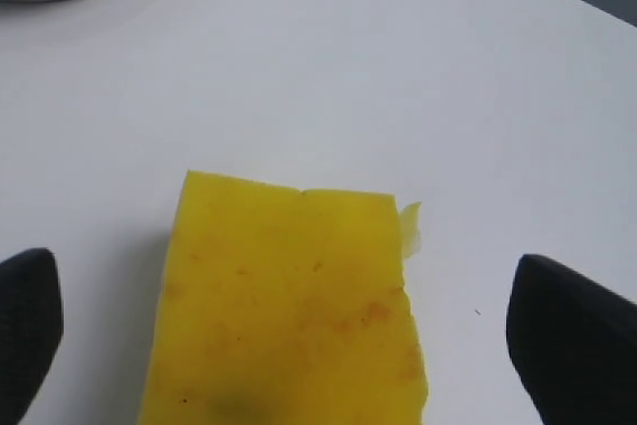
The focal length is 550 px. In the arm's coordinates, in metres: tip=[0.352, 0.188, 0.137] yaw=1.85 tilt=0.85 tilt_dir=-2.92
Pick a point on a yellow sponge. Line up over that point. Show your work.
Yellow sponge: pixel (287, 350)
Spot straight below the gripper: (256, 379)
Error right in the picture ~ 0.012 m
Error up in the picture ~ 0.010 m
Picture right, in the arm's axes = (cos(yaw), sin(yaw)) = (cos(1.85), sin(1.85)) = (-0.276, 0.961)
Picture up, in the arm's axes = (-sin(yaw), cos(yaw)) = (-0.961, -0.276)
Move = error right * picture right + error up * picture up = 0.012 * (-0.276, 0.961) + 0.010 * (-0.961, -0.276) = (-0.013, 0.009) m
Goal = tip + move = (0.352, 0.188) + (-0.013, 0.009) = (0.339, 0.197) m
Distance to move = sqrt((-0.013)**2 + 0.009**2) = 0.016 m
Lined up before moving (within 0.02 m)? 0.016 < 0.02, so yes
